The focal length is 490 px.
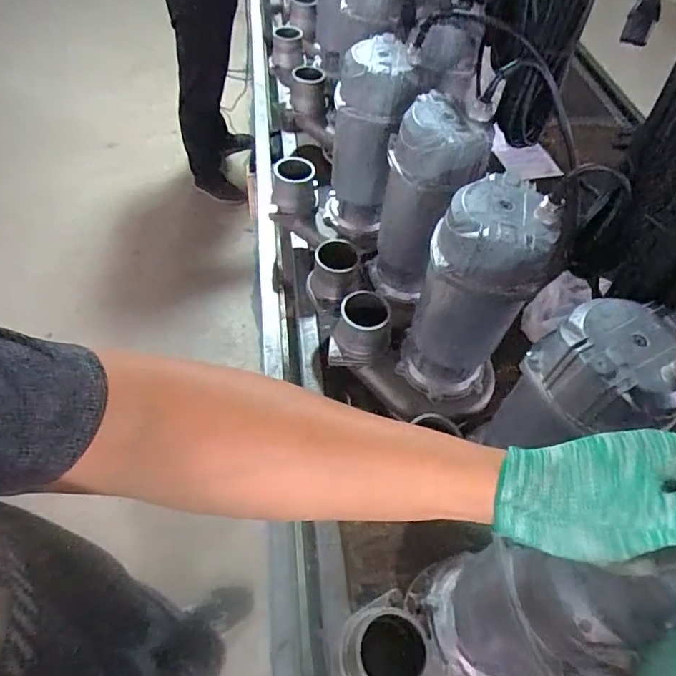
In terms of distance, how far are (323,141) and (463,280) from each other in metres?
0.759

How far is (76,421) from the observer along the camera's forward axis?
0.943 ft

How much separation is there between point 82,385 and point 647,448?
325 millimetres

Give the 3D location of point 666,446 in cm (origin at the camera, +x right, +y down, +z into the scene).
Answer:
(18.1, 6.0, 27.2)

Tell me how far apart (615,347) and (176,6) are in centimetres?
253.1

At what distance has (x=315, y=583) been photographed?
0.642 m

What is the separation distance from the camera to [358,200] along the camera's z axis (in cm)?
86.4

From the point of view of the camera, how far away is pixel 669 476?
0.880 ft

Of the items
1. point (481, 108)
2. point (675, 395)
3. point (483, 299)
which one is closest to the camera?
point (675, 395)

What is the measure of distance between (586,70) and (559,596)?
2.057 ft

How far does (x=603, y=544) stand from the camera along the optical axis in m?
0.265

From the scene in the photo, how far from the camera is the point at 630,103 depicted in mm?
678

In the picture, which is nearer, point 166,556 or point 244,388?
point 244,388

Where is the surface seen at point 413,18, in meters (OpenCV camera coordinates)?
(0.122, -0.514, 0.793)

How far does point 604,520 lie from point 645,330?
0.242 meters

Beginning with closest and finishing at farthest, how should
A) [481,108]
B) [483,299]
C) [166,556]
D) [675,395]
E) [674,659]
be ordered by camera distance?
1. [674,659]
2. [675,395]
3. [483,299]
4. [481,108]
5. [166,556]

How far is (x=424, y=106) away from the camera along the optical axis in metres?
0.657

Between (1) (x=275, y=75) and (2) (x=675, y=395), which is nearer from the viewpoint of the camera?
(2) (x=675, y=395)

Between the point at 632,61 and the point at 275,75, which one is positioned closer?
the point at 632,61

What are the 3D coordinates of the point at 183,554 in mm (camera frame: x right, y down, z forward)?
(-385, 540, 1231)

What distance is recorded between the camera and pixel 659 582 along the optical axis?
317 millimetres

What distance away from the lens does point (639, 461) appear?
270mm

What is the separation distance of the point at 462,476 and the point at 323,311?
57.4cm
